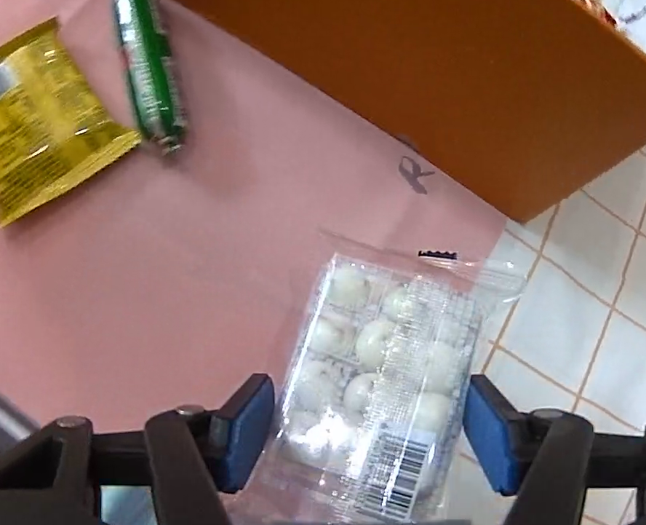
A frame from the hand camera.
The spot at column 108, row 14 sits 0.23 m from the camera.
Depth-wise, of the spot at column 477, row 26 and the spot at column 635, row 307, the nearer is the spot at column 477, row 26.
From where the picture was taken, the spot at column 638, row 308 is about 0.24 m away.
Comparing the spot at column 318, row 238 with the spot at column 173, row 444, the object at greater depth is the spot at column 318, row 238.
Straight-line distance, the spot at column 638, row 308 to the spot at column 173, row 444: 0.24 m.
